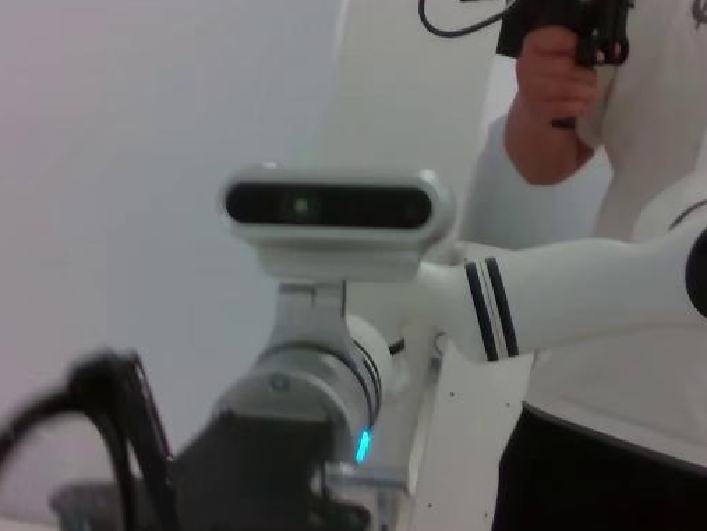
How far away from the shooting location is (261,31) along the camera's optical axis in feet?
2.40

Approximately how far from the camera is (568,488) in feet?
2.84

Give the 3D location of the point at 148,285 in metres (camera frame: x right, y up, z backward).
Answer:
(-0.175, -0.017, -0.730)

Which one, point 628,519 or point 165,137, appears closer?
point 165,137

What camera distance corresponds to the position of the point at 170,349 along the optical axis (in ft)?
2.41

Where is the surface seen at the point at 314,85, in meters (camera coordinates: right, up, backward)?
(-0.034, 0.156, -0.740)

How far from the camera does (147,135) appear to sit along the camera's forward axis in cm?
72.5

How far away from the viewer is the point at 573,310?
0.57 metres

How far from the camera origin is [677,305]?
0.55 metres

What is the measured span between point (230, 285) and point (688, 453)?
0.44m

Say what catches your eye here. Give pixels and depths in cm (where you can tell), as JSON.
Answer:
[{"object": "glasses", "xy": [60, 491]}, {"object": "person", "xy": [653, 365], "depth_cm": 79.7}]

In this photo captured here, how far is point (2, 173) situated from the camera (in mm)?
716

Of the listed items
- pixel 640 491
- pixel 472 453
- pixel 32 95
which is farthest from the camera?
pixel 472 453

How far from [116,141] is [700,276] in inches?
18.55

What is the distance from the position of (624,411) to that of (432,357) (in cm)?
98.2

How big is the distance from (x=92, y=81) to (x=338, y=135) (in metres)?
0.93

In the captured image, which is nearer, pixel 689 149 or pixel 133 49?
pixel 133 49

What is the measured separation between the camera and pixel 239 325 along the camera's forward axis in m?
0.74
